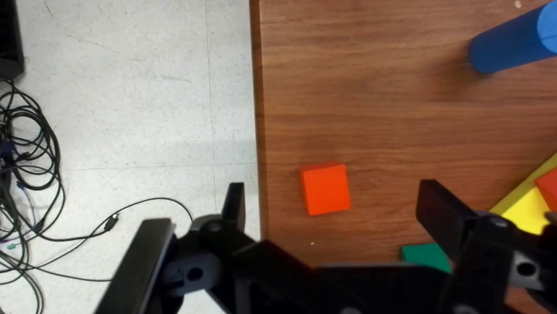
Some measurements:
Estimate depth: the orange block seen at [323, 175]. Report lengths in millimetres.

The depth is 213 mm.

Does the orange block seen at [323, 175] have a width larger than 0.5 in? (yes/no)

Yes.

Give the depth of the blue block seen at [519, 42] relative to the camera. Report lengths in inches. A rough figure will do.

It's roughly 7 in from the lens.

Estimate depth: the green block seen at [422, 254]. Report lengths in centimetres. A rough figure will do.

Close to 24 cm.

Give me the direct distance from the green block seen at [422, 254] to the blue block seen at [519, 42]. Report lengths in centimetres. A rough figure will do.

~15 cm

